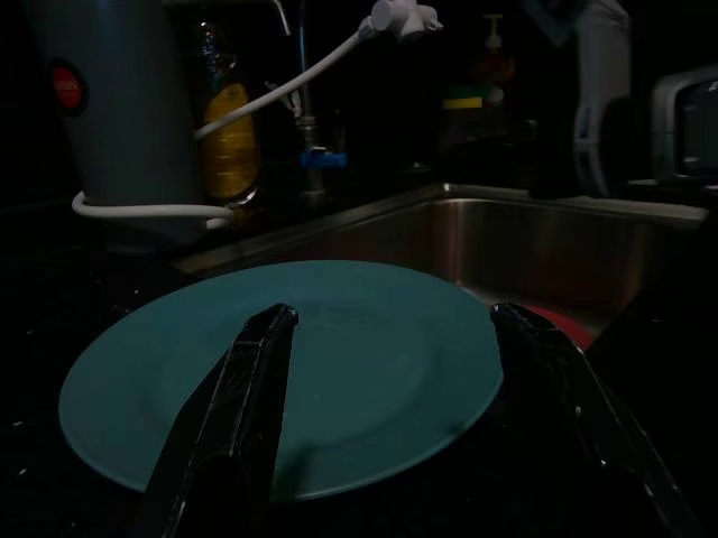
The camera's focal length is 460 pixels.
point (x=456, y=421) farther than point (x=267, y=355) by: 0.089m.
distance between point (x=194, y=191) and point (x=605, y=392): 0.461m.
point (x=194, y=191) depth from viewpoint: 0.472m.
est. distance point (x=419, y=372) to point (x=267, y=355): 0.151m.
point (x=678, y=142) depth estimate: 0.210m.
